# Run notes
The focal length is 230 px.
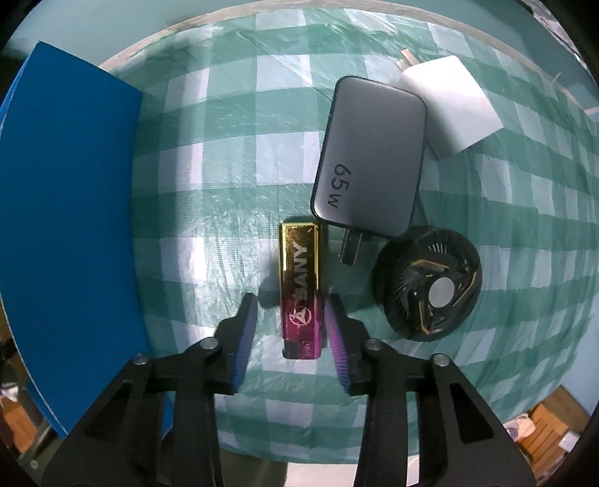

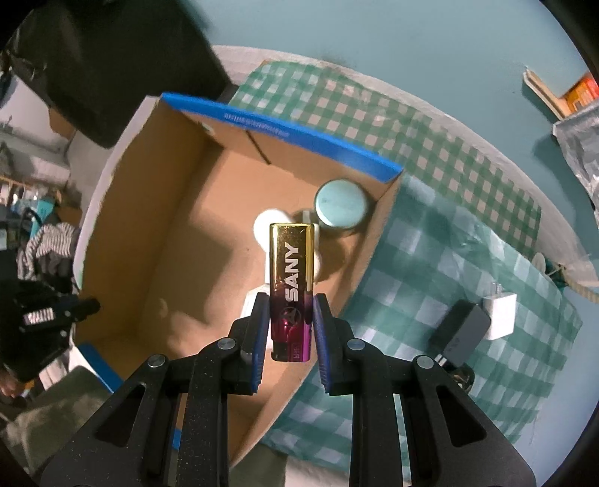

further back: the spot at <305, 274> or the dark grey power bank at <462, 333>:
The dark grey power bank at <462, 333>.
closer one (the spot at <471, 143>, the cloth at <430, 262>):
The cloth at <430, 262>.
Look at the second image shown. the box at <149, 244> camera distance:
25.5 cm.
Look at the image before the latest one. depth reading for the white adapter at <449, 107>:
7.8 cm.
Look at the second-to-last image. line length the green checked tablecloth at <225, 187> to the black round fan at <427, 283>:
11.7 cm.
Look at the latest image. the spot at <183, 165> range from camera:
25.1 cm.
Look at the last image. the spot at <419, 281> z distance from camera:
22.3 cm.
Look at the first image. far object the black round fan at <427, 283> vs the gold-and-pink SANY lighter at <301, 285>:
The gold-and-pink SANY lighter.
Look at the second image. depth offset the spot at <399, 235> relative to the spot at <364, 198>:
5.4 cm.
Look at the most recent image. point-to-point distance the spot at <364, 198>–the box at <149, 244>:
25.3 cm.
